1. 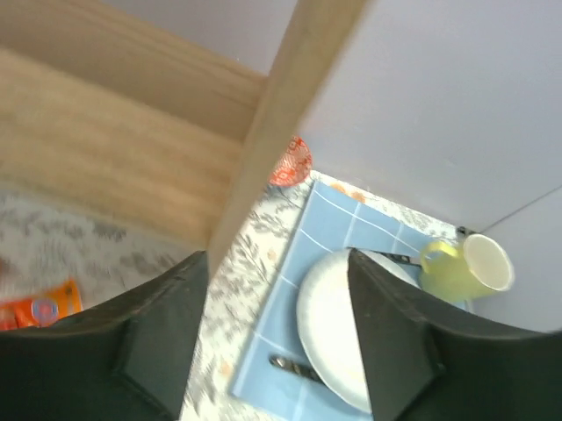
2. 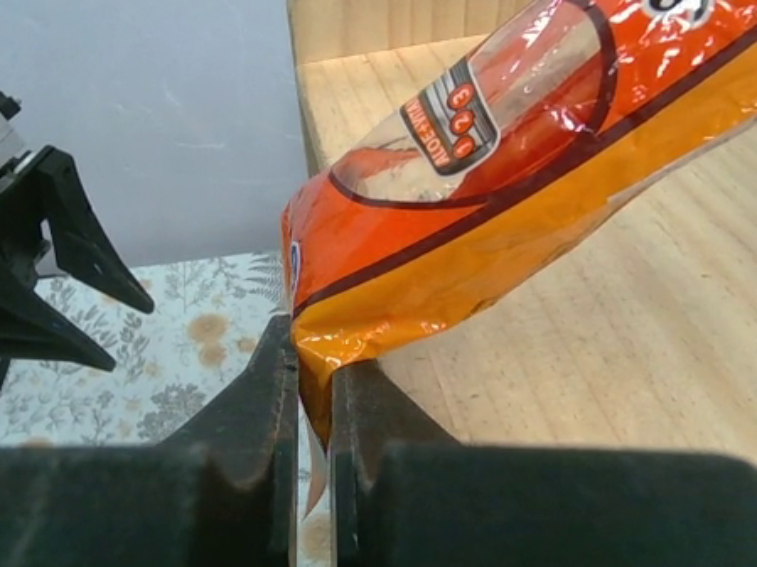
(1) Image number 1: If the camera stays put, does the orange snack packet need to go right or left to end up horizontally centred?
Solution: Right
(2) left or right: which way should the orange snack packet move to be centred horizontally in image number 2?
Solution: Left
